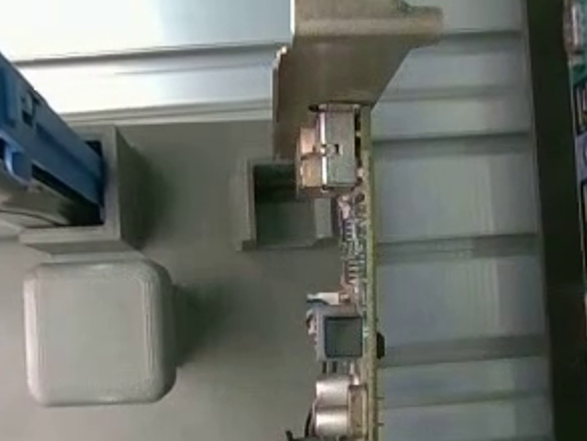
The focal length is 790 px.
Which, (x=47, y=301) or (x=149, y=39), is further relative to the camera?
(x=149, y=39)

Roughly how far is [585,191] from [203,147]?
14.2 centimetres

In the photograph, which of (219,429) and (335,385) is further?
(219,429)

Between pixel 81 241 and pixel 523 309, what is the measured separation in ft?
0.55

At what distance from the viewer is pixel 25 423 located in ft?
0.94

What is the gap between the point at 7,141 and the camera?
163mm

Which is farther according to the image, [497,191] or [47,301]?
[497,191]

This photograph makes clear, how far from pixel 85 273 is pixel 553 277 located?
0.631 ft

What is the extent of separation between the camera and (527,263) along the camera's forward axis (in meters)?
0.31

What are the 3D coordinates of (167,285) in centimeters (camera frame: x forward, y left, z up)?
(16.3, 2.6, -1.4)

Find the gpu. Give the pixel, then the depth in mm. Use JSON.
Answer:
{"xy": [349, 337], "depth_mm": 153}

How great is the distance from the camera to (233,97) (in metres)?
0.31

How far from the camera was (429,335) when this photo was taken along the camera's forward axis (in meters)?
0.30

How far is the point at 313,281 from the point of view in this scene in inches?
11.80

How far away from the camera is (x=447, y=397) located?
301mm

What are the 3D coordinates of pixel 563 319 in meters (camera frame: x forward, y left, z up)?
(0.290, -0.100, -0.037)

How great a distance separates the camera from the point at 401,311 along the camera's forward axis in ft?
1.00

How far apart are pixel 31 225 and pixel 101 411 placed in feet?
0.26
